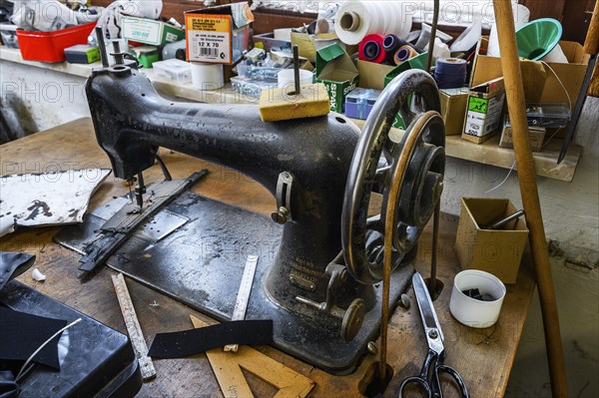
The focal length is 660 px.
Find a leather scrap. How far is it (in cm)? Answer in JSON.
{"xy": [211, 338], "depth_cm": 84.7}
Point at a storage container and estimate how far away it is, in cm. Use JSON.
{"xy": [490, 240], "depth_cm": 91.4}
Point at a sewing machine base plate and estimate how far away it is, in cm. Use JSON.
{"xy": [219, 279], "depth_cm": 93.8}
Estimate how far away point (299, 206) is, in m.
0.829
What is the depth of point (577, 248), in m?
1.122
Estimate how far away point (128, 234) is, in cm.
102.5
